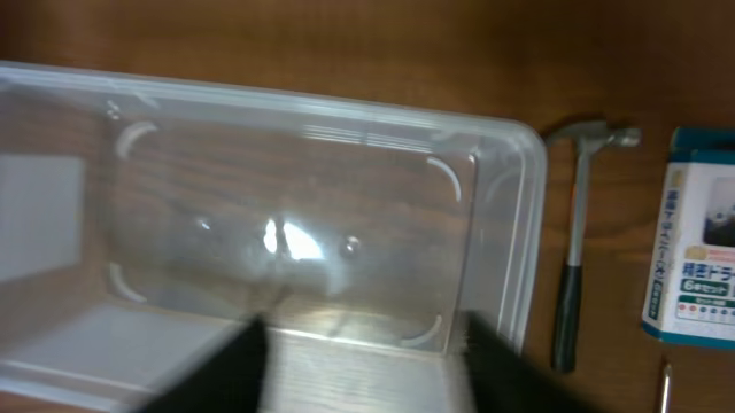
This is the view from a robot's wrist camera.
the box located at x=690, y=294 L-R distance from jaws ... Right: 8.6 inches.
remaining TCP advance to the hammer ... 7.0 inches.
the hammer sideways correction ... Right: 6.1 inches.
